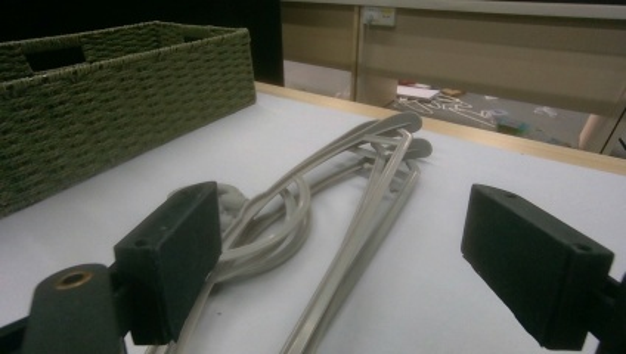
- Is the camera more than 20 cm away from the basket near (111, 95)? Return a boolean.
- True
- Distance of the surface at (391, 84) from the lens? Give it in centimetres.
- ~221.1 cm.
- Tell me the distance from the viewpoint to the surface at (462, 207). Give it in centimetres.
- ~31.1 cm.
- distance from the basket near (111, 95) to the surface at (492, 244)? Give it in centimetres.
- ~41.2 cm.
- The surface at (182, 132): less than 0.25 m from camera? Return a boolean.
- False
